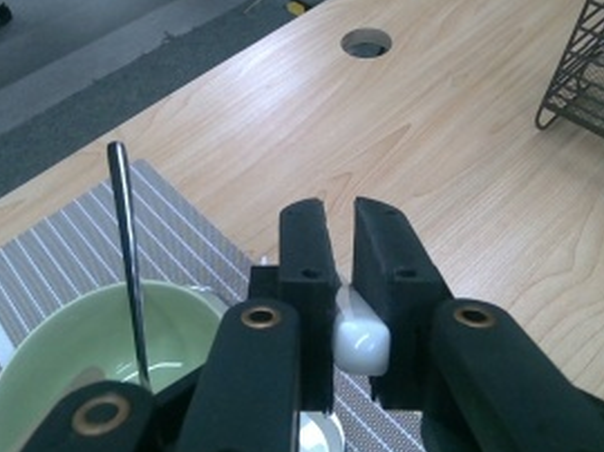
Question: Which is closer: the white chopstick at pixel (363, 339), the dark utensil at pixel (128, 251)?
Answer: white chopstick

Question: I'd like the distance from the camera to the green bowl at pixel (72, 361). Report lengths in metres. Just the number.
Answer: 0.26

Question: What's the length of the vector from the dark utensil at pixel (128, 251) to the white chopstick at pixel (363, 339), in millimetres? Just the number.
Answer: 197

